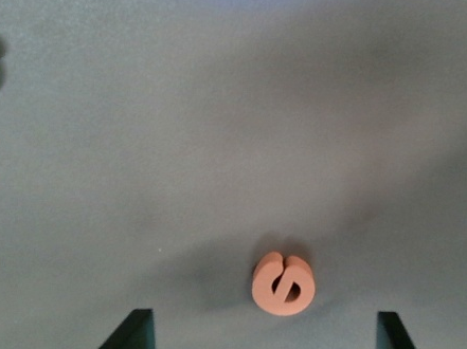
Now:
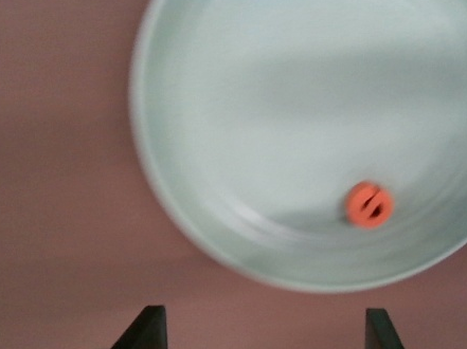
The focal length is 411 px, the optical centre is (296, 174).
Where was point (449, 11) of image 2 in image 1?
out of view
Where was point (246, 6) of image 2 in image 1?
out of view
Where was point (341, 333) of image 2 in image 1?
out of view
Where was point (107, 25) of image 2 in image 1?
out of view
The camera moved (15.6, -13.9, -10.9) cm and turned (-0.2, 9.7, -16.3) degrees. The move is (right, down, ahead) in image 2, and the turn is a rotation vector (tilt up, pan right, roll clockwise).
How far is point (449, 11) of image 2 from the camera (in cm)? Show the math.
Match in image 1: out of view, so can't triangulate
Estimated depth ≈ 19.4 cm
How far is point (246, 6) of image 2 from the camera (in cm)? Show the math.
Match in image 1: out of view, so can't triangulate
Estimated depth ≈ 18.6 cm
